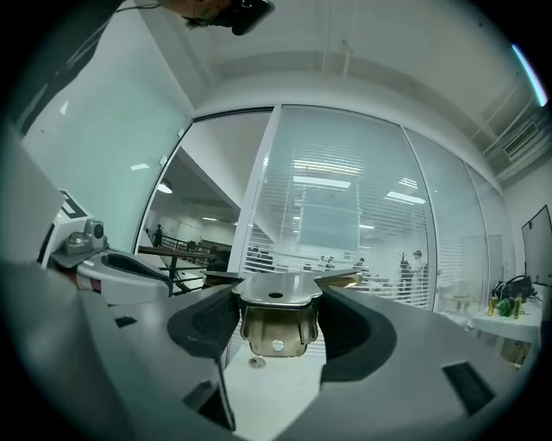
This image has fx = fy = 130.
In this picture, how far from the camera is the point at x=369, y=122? 74.1 cm
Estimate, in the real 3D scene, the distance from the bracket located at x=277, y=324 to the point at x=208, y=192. 555.5 cm
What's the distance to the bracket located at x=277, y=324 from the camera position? 6.8 cm
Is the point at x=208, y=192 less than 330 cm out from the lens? nope
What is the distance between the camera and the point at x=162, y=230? 529.1 cm
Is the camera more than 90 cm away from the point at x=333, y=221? nope
